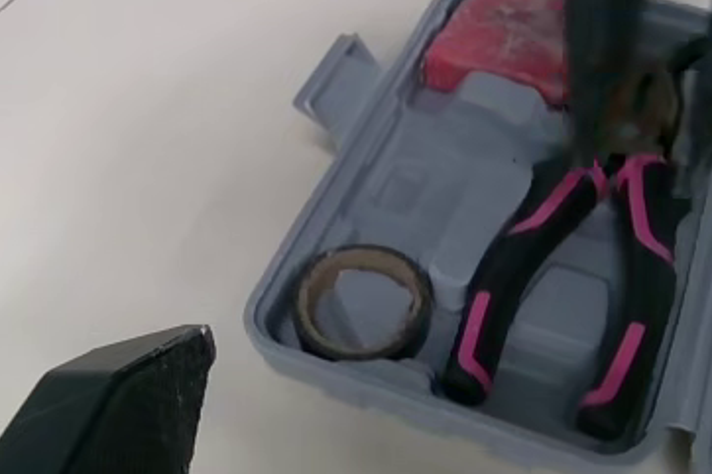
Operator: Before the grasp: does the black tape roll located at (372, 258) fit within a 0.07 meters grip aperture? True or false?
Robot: true
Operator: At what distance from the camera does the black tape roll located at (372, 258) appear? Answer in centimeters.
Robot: 24.1
